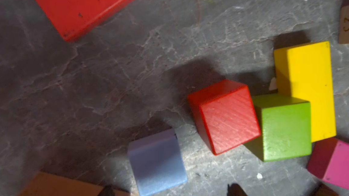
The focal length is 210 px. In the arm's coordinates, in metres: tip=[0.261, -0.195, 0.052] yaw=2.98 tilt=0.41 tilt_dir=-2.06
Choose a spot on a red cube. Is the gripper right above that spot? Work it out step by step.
Red cube: at (226, 116)
Going straight down, the gripper lands at: (165, 165)
Error right in the picture ≈ 0.032 m
Error up in the picture ≈ 0.030 m
Picture right, in the arm's axes = (cos(yaw), sin(yaw)) = (cos(2.98), sin(2.98)) = (-0.987, 0.161)
Picture up, in the arm's axes = (-sin(yaw), cos(yaw)) = (-0.161, -0.987)
Move = error right × picture right + error up × picture up = 0.032 × (-0.987, 0.161) + 0.030 × (-0.161, -0.987) = (-0.036, -0.024) m
Target = tip + move = (0.261, -0.195) + (-0.036, -0.024) = (0.225, -0.219) m
Distance to move = √((-0.036)² + (-0.024)²) = 0.043 m
Lined up (within 0.02 m)? 0.043 ≥ 0.02, so no
